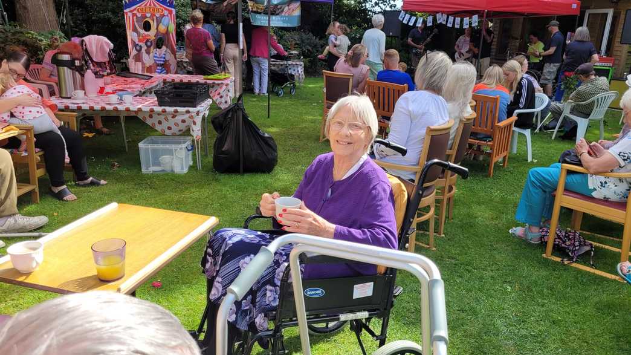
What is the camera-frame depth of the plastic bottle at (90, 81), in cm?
523.8
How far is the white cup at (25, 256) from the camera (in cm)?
181.3
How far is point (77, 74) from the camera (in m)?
5.25
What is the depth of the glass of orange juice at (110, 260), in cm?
178.4
